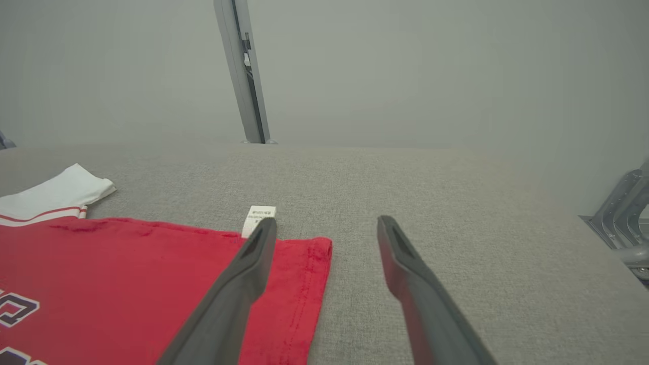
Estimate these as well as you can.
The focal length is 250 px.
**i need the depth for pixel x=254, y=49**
Roughly 0.568 metres.

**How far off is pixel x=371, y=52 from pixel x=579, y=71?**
Roughly 0.429 metres.

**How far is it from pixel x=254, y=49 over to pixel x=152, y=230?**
Roughly 0.507 metres.

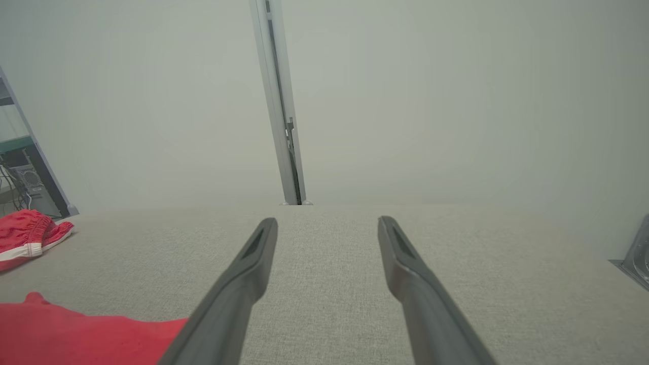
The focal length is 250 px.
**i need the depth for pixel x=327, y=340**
Roughly 0.210 metres.

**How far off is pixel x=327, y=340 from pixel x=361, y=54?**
Roughly 0.607 metres.

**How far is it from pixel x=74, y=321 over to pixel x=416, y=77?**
Roughly 0.699 metres.

